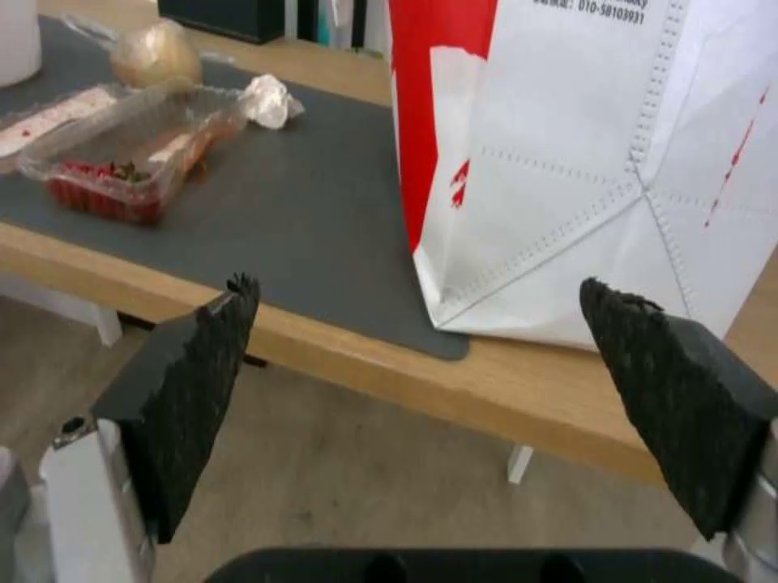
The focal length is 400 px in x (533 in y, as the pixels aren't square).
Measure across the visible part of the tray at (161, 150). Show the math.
True size ≈ 17.3 cm
Edges: (56, 199), (242, 113)
Apparent size = √((242 - 56)² + (199 - 113)²) = 205 px
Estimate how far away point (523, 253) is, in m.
0.240
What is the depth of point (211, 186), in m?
0.353
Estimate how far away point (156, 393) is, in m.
0.074
